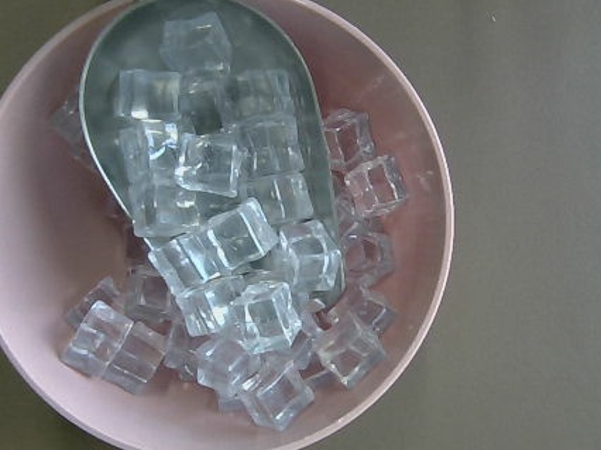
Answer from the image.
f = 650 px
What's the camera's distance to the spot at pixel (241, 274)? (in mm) Approximately 276 mm.
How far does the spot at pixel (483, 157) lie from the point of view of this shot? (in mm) Approximately 366 mm.
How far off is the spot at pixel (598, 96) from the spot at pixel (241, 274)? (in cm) Approximately 23 cm.
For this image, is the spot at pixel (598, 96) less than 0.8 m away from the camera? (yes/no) Yes.
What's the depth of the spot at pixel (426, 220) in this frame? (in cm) Approximately 29 cm.
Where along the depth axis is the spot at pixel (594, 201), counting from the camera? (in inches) Approximately 14 in.
